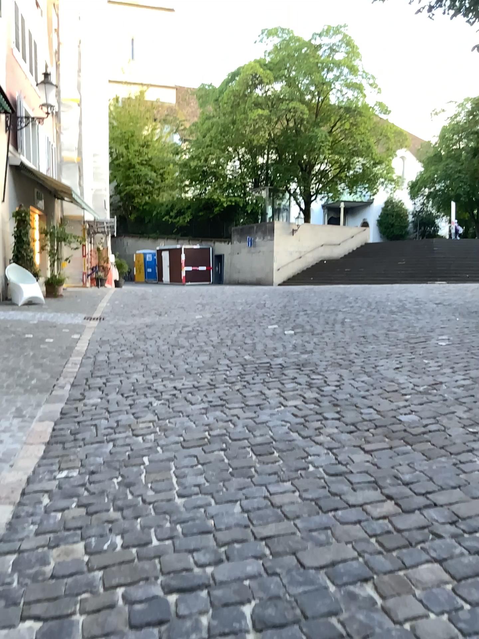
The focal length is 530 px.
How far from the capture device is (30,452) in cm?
347

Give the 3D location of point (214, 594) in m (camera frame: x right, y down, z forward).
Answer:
(-0.09, 1.06, 2.01)

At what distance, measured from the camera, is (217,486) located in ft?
9.55

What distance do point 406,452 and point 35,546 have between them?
7.10 ft

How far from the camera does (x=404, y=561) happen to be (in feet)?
7.19

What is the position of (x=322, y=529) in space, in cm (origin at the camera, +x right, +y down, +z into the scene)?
(38, 99, 244)

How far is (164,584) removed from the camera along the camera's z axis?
2.08m

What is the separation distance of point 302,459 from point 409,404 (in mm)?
1392

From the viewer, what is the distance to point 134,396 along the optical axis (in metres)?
4.70

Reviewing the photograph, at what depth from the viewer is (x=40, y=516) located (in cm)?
261

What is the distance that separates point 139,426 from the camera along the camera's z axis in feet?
12.8

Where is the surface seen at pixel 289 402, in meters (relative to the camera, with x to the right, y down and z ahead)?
(0.42, 0.74, 4.43)

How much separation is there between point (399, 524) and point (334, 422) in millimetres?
1437

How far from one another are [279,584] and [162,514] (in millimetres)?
782

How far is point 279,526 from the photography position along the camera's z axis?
2.47 meters

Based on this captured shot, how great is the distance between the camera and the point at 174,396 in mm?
4672

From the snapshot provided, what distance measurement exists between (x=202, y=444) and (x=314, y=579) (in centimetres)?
156
